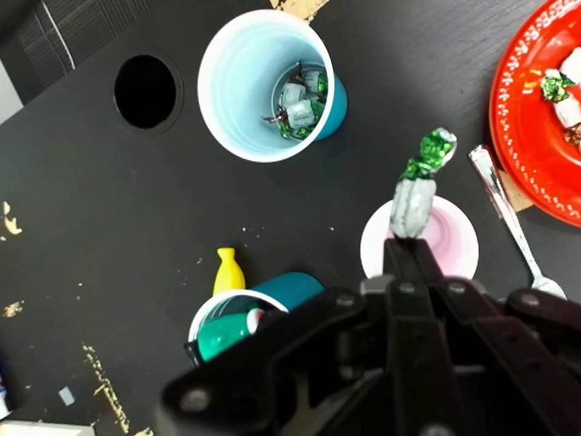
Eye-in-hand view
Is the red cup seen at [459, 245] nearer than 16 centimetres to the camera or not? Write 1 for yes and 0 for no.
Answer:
0
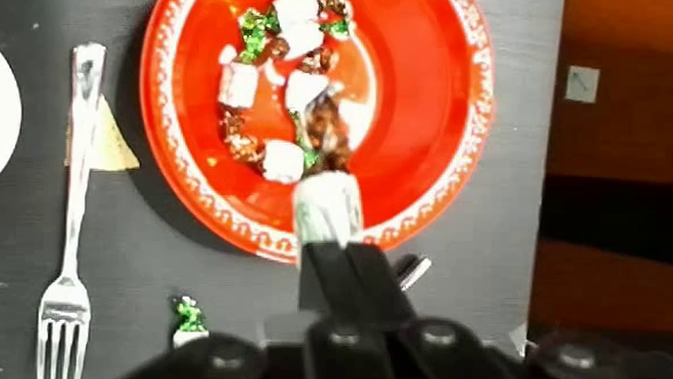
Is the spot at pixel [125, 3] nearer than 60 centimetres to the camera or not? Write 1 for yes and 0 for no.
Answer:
1
